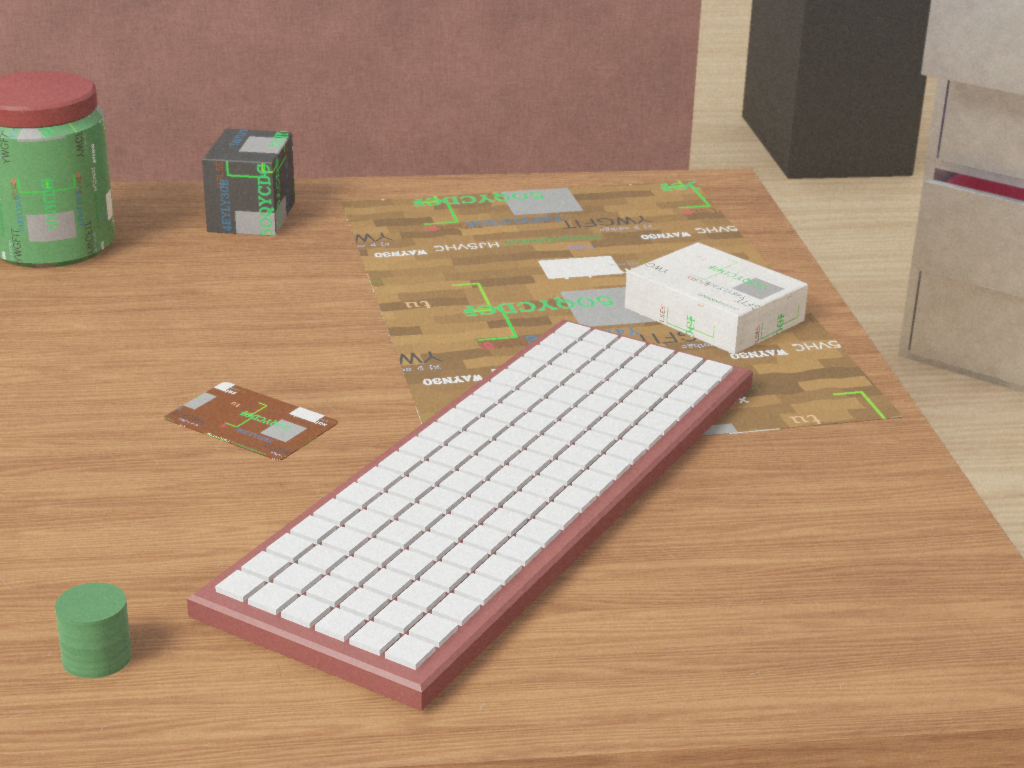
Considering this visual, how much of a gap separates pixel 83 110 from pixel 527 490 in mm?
447

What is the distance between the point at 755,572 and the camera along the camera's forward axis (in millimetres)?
828

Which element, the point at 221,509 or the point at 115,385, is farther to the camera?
the point at 115,385

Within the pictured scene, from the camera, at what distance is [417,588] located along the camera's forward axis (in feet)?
2.556

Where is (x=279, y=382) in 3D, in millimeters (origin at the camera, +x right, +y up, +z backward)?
(-138, 1, -996)

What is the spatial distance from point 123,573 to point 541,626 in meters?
0.207

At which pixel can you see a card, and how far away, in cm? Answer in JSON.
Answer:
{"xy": [251, 421], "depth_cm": 95.1}

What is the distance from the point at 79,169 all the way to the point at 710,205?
46.2 centimetres

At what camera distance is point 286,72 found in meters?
1.522

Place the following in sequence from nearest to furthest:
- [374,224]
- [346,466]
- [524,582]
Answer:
1. [524,582]
2. [346,466]
3. [374,224]

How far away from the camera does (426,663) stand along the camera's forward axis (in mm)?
734

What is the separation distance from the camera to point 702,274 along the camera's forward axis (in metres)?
1.081

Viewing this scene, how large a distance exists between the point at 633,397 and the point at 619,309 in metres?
0.155

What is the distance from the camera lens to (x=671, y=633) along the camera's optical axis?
782 millimetres

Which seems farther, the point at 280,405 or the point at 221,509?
the point at 280,405

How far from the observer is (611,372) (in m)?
0.979

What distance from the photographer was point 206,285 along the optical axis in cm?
111.6

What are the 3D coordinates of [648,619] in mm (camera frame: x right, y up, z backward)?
(65, -111, -791)

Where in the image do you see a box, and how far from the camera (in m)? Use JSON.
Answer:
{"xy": [716, 297], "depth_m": 1.050}
